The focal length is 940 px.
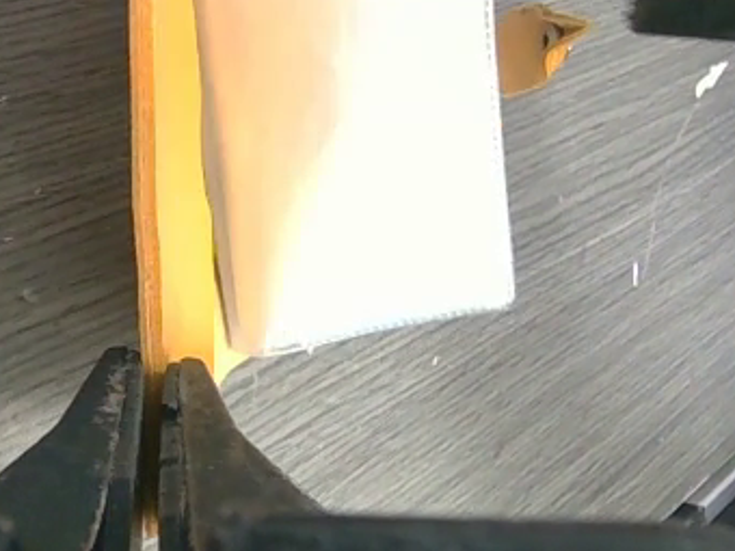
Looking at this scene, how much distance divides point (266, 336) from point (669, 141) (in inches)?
9.08

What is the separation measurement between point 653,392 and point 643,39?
125 millimetres

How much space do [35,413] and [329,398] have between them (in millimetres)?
84

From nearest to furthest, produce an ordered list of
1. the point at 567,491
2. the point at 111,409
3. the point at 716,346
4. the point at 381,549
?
1. the point at 381,549
2. the point at 111,409
3. the point at 567,491
4. the point at 716,346

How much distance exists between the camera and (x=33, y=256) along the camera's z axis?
177mm

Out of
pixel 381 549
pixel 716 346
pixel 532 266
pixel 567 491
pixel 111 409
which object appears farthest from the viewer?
pixel 716 346

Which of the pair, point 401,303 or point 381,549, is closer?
point 381,549

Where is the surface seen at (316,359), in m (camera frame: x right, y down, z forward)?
(-0.013, 0.021, 0.237)

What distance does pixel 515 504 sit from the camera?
30.5 centimetres

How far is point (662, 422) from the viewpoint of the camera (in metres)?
0.373

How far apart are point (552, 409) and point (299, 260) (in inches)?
6.36

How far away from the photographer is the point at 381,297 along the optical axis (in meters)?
0.184

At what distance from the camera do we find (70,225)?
18.3 centimetres

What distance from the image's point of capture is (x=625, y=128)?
1.130ft

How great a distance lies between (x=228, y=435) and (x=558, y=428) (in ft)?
0.751

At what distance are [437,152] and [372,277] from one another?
0.086ft

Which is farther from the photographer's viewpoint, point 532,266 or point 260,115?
point 532,266

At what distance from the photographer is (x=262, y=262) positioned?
179 millimetres

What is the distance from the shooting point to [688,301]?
38.4 centimetres

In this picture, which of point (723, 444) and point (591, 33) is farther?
point (723, 444)

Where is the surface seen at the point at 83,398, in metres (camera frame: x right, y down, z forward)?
(-0.037, 0.016, 0.118)

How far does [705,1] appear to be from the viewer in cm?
20.2

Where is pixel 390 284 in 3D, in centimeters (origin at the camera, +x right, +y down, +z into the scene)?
(0.3, 0.2, 18.4)
